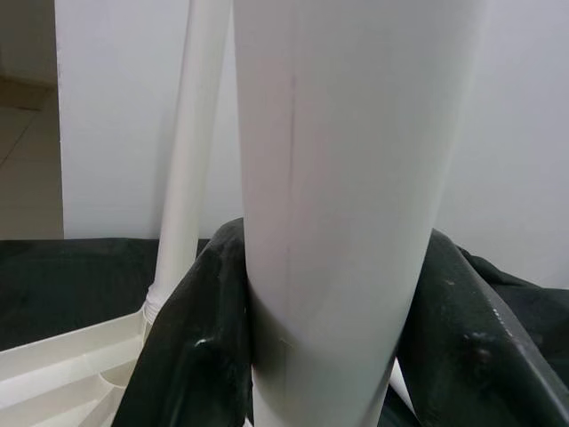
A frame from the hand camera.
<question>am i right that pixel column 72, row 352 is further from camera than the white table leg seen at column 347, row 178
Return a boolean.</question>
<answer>true</answer>
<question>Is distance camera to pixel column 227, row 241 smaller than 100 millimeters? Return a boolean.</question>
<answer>true</answer>
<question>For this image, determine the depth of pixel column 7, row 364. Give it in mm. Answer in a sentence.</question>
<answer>Pixel column 7, row 364 sits about 302 millimeters away.</answer>
